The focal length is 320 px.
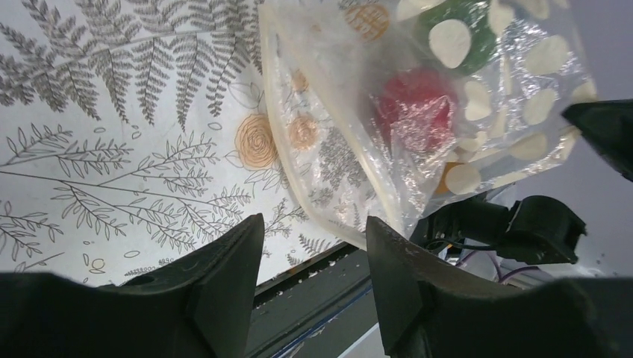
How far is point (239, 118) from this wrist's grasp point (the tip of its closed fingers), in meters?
0.103

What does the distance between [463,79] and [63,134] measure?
0.250 metres

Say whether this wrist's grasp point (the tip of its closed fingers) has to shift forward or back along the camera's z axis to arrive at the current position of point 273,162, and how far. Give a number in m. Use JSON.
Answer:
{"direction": "forward", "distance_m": 0.092}

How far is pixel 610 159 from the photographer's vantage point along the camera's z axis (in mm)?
256

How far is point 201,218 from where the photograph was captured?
0.210 meters

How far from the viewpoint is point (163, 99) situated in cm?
17.8

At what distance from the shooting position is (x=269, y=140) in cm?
23.5

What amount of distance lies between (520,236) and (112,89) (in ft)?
1.532

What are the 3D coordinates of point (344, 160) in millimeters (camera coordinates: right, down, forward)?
(24, -20, 298)

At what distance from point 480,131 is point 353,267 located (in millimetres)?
182

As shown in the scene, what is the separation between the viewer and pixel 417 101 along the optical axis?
0.788ft

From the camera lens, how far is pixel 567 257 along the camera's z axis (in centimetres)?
39.3

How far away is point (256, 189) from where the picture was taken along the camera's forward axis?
0.235 m

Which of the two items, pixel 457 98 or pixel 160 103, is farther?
pixel 457 98

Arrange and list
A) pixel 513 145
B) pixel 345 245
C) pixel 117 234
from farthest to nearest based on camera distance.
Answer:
1. pixel 345 245
2. pixel 513 145
3. pixel 117 234

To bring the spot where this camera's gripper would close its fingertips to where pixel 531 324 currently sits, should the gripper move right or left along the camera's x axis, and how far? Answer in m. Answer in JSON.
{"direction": "right", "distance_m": 0.029}

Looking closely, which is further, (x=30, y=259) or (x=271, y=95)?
(x=271, y=95)

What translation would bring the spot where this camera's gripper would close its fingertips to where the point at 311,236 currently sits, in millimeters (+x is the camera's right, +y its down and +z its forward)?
(-4, 29, 138)

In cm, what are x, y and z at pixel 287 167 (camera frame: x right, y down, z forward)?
(-2.4, -1.2, 24.9)

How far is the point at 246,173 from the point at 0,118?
0.126m

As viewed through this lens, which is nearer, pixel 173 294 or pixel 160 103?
pixel 173 294

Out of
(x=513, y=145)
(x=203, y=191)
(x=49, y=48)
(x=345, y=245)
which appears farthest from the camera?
(x=345, y=245)

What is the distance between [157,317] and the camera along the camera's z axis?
0.176 feet

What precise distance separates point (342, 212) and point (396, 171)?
0.075 meters

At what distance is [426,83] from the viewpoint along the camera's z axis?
238 millimetres

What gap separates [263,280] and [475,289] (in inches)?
8.45

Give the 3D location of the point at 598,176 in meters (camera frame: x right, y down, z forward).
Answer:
(0.545, -0.012, 0.617)
